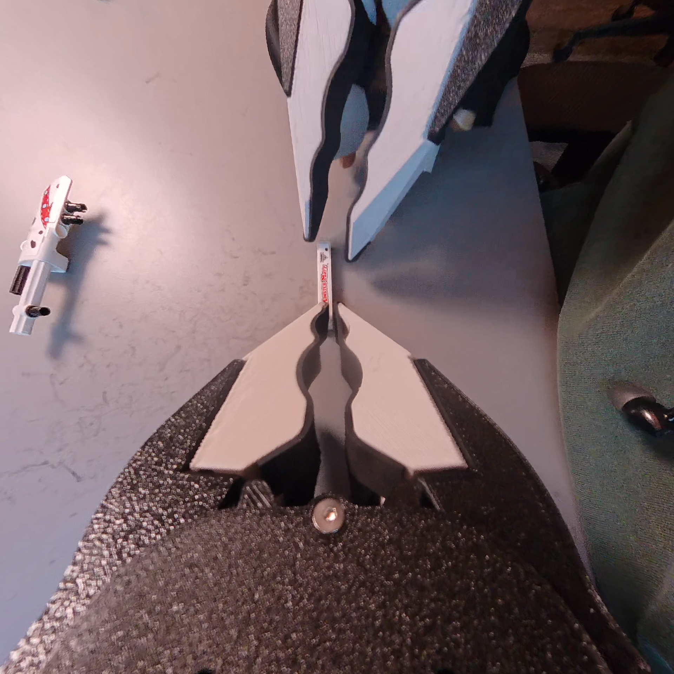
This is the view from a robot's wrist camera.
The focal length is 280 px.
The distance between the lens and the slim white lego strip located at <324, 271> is 16.6 cm.
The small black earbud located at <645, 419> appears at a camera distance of 11.5 cm.
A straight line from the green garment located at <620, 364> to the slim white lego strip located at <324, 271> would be 14.8 cm long.
